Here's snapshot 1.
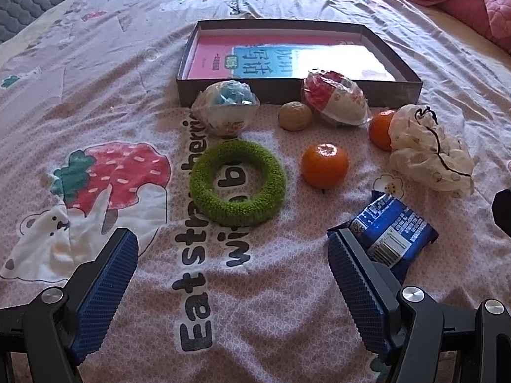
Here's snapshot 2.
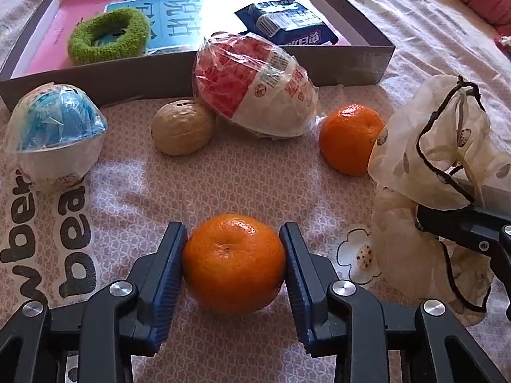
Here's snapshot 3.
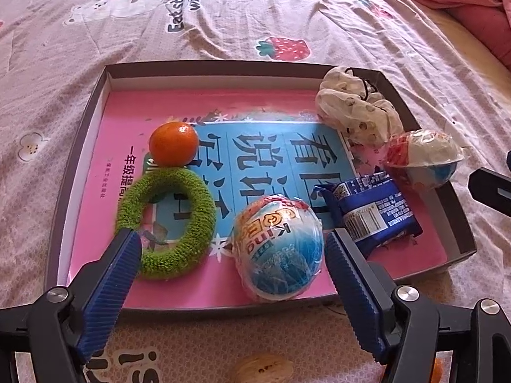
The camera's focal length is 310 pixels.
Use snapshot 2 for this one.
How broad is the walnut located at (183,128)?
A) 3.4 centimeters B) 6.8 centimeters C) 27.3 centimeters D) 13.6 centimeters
A
